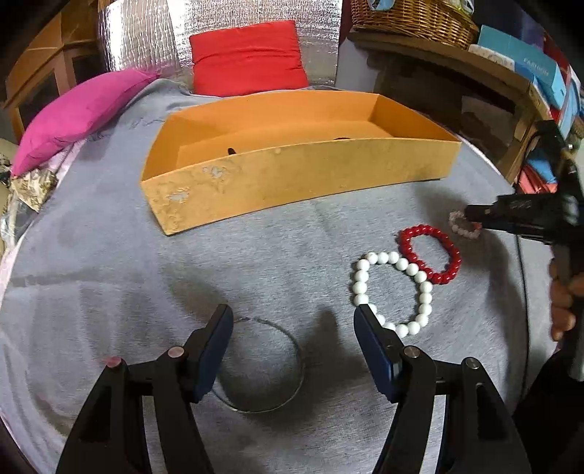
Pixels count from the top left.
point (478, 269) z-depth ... 16.4 centimeters
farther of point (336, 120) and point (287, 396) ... Point (336, 120)
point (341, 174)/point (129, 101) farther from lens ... Point (129, 101)
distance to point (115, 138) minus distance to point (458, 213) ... 13.0 centimeters
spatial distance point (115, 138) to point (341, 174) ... 50.0 centimeters
